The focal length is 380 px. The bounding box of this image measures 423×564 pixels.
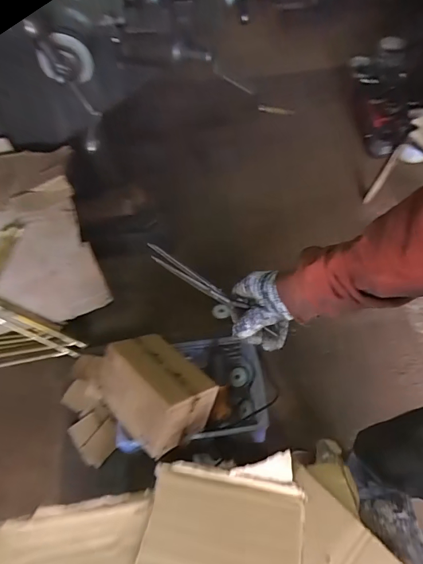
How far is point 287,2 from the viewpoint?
2.324 metres

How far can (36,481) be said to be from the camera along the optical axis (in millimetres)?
1107

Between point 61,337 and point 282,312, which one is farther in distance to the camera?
point 61,337

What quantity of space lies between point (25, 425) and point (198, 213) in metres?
1.290

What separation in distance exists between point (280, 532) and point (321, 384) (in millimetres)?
846

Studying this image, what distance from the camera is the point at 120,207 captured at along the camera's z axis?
135.1cm

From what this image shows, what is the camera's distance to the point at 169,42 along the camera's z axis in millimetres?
892

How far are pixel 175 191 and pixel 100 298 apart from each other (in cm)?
87.2

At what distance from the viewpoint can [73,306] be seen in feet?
3.990

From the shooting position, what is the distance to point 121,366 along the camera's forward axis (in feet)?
3.068

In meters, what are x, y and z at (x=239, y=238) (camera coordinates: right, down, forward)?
(0.160, -0.244, 2.139)

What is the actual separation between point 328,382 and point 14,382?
990mm

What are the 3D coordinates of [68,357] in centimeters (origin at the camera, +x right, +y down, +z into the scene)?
(-46.7, 24.6, 123.7)

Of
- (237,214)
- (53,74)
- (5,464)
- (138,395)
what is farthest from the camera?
(237,214)

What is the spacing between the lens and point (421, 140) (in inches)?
52.16

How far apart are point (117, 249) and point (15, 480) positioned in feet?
2.679

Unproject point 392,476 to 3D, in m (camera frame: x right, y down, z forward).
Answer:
(0.309, 0.331, 0.644)

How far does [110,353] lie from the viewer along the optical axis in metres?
0.968

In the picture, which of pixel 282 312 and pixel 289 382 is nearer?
pixel 282 312

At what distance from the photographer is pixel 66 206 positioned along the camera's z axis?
1.034 m

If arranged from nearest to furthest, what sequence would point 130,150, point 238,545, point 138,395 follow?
point 238,545 → point 138,395 → point 130,150

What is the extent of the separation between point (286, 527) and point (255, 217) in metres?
1.808

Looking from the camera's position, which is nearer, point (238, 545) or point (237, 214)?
point (238, 545)
